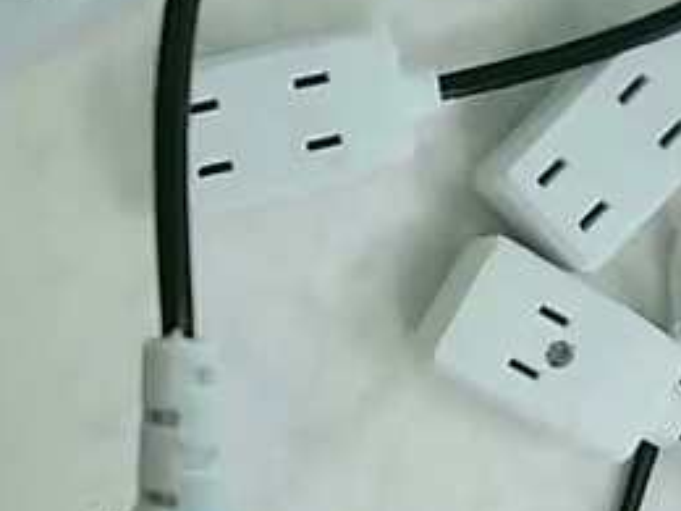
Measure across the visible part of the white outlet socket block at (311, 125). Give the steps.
Real size ≈ 2.9 cm
Opposite edges: (296, 42), (324, 191)
Apparent size = √((324 − 296)² + (191 − 42)²) = 152 px
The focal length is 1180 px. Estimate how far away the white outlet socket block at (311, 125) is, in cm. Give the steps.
Distance = focal length × real size ÷ apparent size = 1180 × 2.9 ÷ 152 = 22.5 cm
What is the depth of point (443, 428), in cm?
26.0
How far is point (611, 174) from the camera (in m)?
0.23
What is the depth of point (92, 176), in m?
0.25
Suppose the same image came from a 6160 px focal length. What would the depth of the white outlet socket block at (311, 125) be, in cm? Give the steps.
Distance = focal length × real size ÷ apparent size = 6160 × 2.9 ÷ 152 = 117.5 cm
